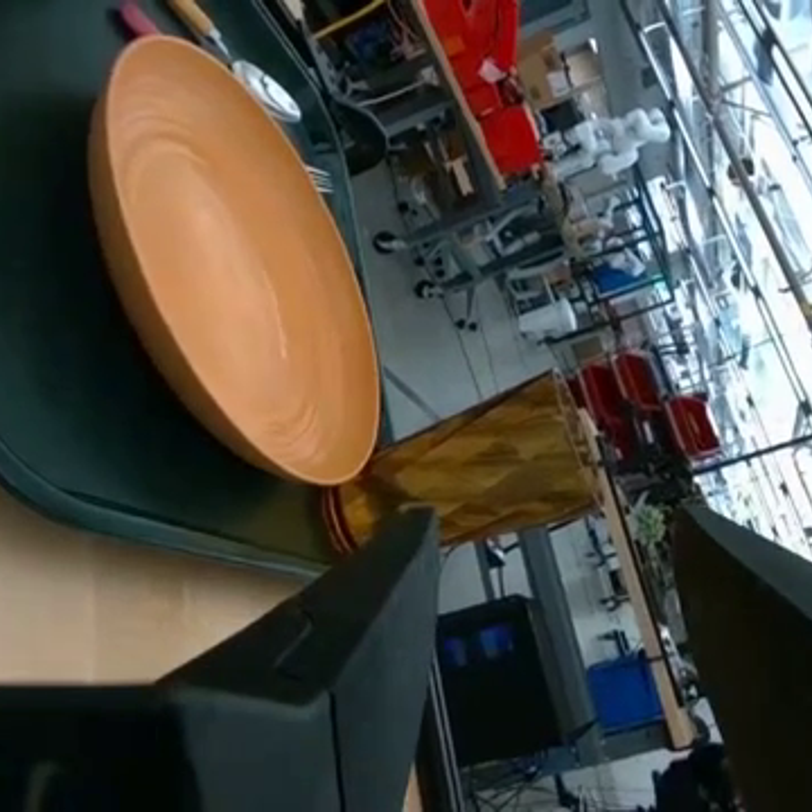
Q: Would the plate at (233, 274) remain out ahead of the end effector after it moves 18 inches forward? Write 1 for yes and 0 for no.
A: 0
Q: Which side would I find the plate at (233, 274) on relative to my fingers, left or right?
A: left
